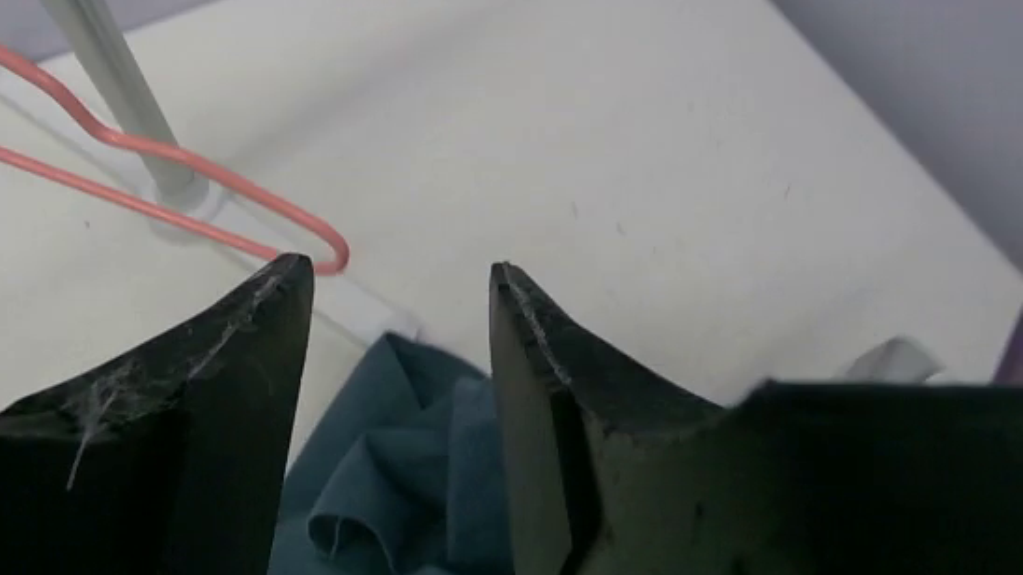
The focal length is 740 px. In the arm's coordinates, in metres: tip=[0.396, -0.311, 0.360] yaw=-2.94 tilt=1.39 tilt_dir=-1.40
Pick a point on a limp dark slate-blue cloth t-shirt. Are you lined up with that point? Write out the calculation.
Limp dark slate-blue cloth t-shirt: pixel (391, 542)
Spot straight below the gripper: (351, 472)
Offset right in the image ≈ 0.023 m
Offset up in the image ≈ -0.033 m
Image right, in the arm's axes = (cos(yaw), sin(yaw)) = (cos(-2.94), sin(-2.94)) = (-0.980, -0.200)
Image up, in the arm's axes = (-sin(yaw), cos(yaw)) = (0.200, -0.980)
Move = offset right · image right + offset up · image up = 0.023 · (-0.980, -0.200) + (-0.033) · (0.200, -0.980) = (-0.029, 0.028) m
New position = tip + move = (0.396, -0.311) + (-0.029, 0.028) = (0.367, -0.283) m
Distance to move = √((-0.029)² + 0.028²) = 0.040 m
Lined up (within 0.02 m)? 0.040 ≥ 0.02, so no
